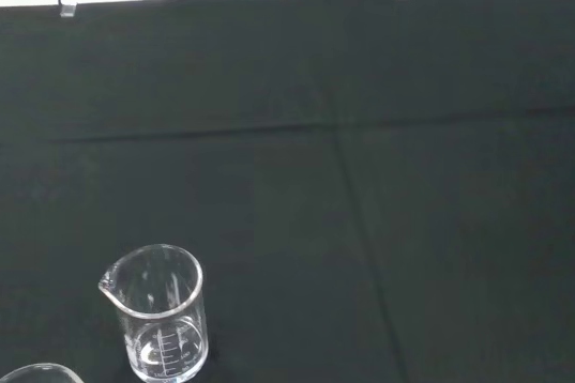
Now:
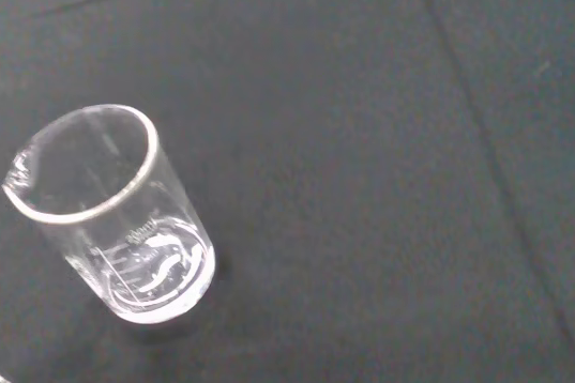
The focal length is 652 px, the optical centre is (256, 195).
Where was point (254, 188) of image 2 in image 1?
[234, 302]
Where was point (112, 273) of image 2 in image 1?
[157, 351]
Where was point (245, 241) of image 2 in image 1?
[227, 338]
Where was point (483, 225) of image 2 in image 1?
[374, 347]
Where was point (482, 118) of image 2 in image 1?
[378, 278]
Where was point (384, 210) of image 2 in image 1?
[317, 329]
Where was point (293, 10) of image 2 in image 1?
[262, 178]
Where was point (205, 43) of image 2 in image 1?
[199, 190]
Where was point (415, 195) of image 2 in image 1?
[336, 322]
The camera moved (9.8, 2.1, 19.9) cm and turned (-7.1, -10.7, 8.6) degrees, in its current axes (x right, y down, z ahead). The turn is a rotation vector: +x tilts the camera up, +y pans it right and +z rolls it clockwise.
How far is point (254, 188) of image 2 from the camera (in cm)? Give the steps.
In image 1: (234, 302)
Lens distortion: small
Corrected for the turn = (234, 302) rotated by (7.1, 10.7, -8.6) degrees = (366, 214)
Shift in x = 366 - 254 = 112 px
Pixels from centre = 366 - 256 = 110 px
Depth = (focal length × move right - pixels from centre × move ahead) / shift = (652 × 9.8 - 110 × 19.9) / 112 = (6389.6 - 2189) / 112 = 4200.6 / 112 = 37.5 cm
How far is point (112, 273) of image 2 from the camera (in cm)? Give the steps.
In image 1: (157, 351)
Lens distortion: small
Corrected for the turn = (157, 351) rotated by (7.1, 10.7, -8.6) degrees = (298, 270)
Shift in x = 298 - 112 = 186 px
Pixels from centre = 298 - 256 = 42 px
Depth = (focal length × move right - pixels from centre × move ahead) / shift = (652 × 9.8 - 42 × 19.9) / 186 = (6389.6 - 835.8) / 186 = 5553.8 / 186 = 29.9 cm
